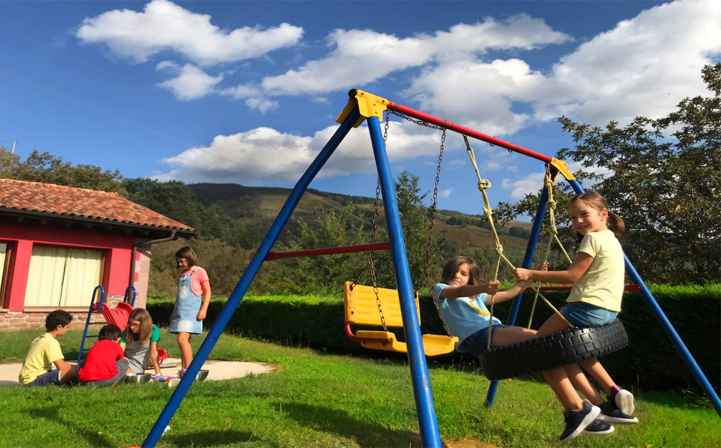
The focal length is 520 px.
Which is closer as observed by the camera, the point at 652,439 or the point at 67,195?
the point at 652,439

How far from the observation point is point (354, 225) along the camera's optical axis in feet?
82.6

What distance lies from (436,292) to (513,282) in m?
6.54

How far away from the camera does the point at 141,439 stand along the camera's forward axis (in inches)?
135

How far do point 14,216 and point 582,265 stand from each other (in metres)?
13.0

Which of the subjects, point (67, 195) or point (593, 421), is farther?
point (67, 195)

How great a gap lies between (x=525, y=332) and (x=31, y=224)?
42.5 ft

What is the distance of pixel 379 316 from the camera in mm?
4262

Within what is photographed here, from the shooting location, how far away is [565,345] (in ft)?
8.25

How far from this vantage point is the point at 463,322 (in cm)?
330

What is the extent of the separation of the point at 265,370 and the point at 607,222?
5.02 meters

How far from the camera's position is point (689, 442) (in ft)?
12.3

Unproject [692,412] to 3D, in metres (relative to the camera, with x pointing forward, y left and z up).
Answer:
(5.24, -3.33, -1.89)

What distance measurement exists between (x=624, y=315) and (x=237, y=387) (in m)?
5.19

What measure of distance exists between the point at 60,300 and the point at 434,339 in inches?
481

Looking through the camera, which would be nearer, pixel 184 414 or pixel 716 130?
pixel 184 414

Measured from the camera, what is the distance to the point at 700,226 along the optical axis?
11828 millimetres

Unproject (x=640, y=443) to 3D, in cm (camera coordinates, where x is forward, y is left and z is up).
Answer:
(372, -199, -156)

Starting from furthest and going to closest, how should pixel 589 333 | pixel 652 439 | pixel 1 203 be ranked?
pixel 1 203
pixel 652 439
pixel 589 333

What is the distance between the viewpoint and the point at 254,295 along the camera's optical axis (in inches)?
569

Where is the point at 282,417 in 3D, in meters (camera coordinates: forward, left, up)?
(3.98, 0.59, -1.48)

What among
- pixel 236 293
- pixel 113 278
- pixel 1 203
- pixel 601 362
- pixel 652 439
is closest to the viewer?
pixel 236 293

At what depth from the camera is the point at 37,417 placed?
3791 millimetres
